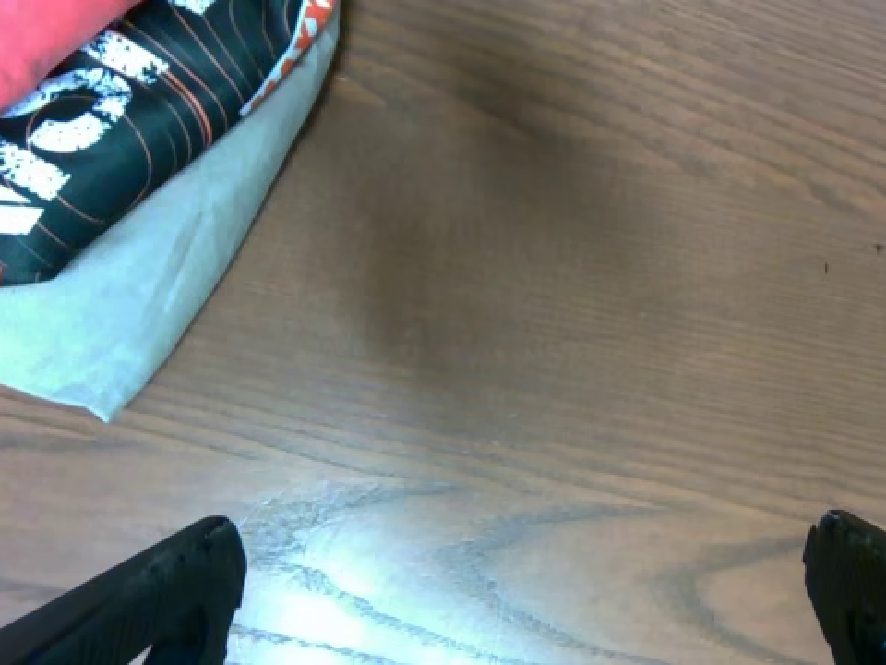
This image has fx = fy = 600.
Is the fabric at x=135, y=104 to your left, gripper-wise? yes
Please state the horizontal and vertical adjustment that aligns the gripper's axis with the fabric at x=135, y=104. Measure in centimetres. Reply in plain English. The in-plane displacement from the gripper axis to the fabric at x=135, y=104 amounts to 14.6 centimeters to the left and 5.1 centimeters up.
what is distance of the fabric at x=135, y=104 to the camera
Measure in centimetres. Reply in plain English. The camera is 22.2 centimeters from the fabric at x=135, y=104.
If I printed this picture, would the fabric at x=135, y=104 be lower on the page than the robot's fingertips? No.
